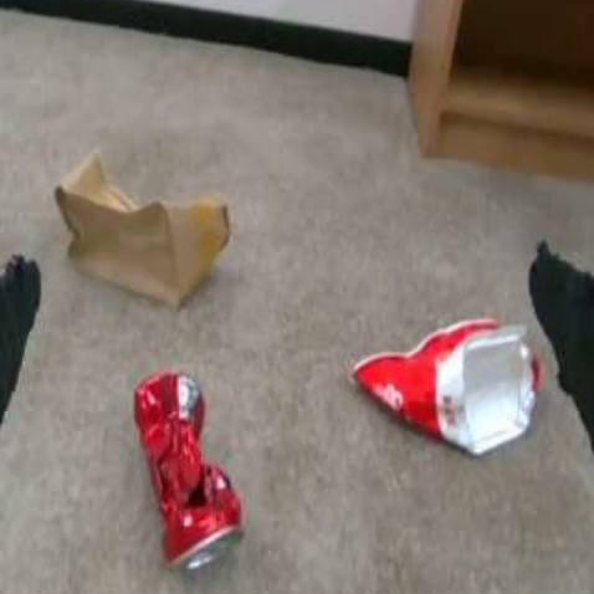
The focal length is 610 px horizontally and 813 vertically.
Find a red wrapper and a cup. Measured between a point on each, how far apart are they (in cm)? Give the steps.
Red wrapper: pixel (185, 467), depth ~ 41.4 cm
Cup: pixel (457, 388), depth ~ 50.0 cm
Gap in the image plane ~ 21.9 cm
Depth gap = 50.0 - 41.4 = 8.6 cm
Distance = sqrt(gap in the image plane**2 + depth gap**2) = sqrt(21.9**2 + 8.6**2) = 23.5 cm
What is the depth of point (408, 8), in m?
1.178
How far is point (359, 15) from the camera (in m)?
1.199
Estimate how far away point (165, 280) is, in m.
0.614
